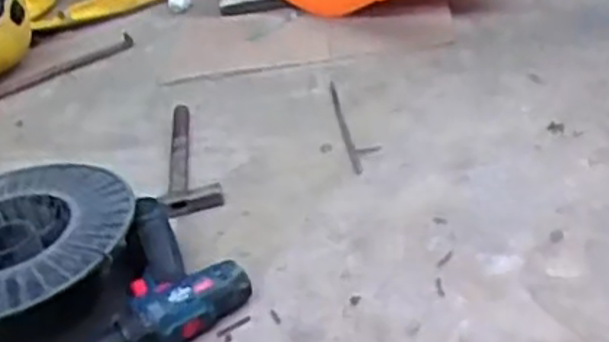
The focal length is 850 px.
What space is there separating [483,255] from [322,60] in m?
0.63

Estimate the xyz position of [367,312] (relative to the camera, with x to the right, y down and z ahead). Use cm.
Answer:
(6.5, 14.5, 87.5)

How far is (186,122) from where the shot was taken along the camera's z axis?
1.26m

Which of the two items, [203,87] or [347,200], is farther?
[203,87]

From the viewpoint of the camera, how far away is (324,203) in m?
1.07

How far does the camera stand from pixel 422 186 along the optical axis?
1.06 metres

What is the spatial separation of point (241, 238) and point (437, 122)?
1.239 feet

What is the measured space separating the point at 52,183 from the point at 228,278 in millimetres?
241

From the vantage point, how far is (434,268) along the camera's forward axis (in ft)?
3.03

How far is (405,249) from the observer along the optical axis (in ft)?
3.18

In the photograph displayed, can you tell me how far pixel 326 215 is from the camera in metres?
1.05

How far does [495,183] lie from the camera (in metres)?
1.06

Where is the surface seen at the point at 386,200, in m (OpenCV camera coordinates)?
(0.101, 0.037, 1.047)

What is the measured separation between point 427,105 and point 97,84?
0.64 m

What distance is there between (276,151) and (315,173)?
97 millimetres

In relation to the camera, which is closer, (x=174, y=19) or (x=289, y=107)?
(x=289, y=107)

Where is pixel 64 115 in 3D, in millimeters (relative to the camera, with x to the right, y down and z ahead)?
(-418, -98, 1514)

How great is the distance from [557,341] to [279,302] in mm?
292

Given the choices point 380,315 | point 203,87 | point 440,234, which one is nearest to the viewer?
point 380,315

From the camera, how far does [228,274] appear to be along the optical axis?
0.90 metres

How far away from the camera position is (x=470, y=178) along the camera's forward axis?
1075 millimetres

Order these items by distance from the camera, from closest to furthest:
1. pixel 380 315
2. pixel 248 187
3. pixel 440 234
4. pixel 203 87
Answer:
1. pixel 380 315
2. pixel 440 234
3. pixel 248 187
4. pixel 203 87

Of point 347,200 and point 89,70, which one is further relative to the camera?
point 89,70
